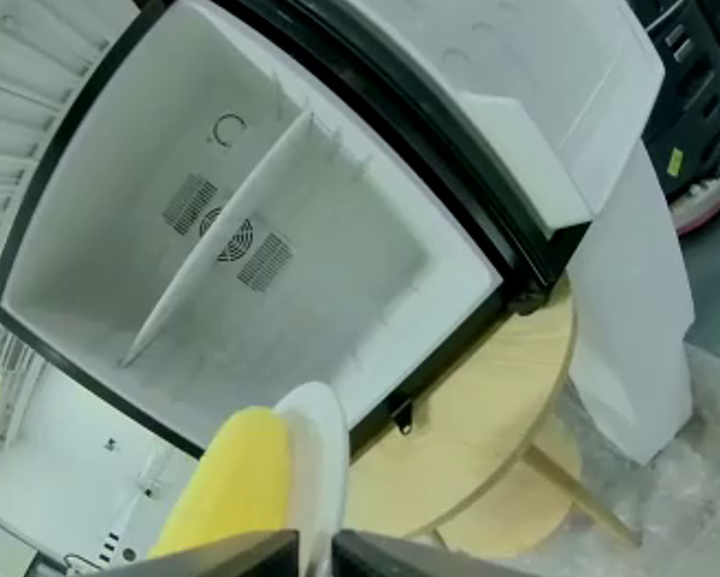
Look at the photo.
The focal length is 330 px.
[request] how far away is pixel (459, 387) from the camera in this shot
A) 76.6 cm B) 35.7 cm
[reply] B
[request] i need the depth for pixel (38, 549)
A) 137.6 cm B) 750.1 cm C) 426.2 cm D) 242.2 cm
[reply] D
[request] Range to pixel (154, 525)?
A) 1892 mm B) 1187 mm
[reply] A
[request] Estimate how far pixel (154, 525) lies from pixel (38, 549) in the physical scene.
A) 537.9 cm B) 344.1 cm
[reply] B
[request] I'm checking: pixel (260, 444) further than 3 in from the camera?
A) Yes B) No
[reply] A
